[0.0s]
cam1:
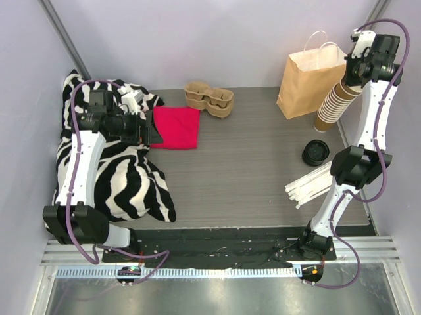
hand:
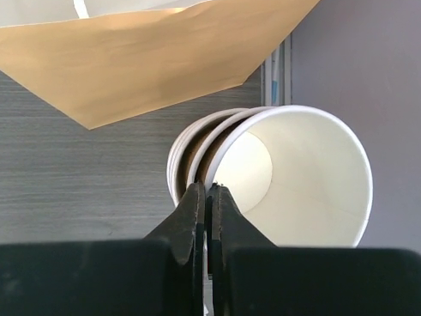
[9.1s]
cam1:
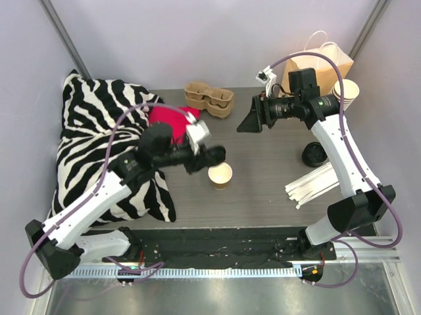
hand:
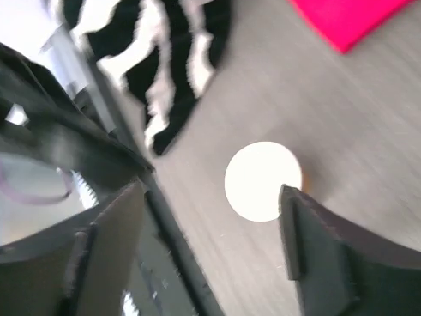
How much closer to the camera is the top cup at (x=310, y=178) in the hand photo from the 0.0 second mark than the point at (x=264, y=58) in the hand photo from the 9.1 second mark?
0.305 m
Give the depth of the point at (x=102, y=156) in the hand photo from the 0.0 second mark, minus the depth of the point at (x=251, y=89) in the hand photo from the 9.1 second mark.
-0.070 m
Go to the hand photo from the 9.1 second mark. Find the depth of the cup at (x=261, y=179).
0.375 m
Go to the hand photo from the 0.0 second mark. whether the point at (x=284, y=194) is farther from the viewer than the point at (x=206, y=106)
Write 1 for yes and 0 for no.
0
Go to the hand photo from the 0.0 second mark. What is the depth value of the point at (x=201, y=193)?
0.129 m
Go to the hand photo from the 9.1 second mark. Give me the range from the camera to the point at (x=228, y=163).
0.506 m
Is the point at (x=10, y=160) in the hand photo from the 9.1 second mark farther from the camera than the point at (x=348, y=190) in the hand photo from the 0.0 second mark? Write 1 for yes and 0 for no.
1
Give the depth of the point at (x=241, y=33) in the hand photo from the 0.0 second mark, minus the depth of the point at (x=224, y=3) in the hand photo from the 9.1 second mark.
-0.284 m
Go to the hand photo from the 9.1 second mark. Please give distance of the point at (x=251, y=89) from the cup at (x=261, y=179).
0.181 m
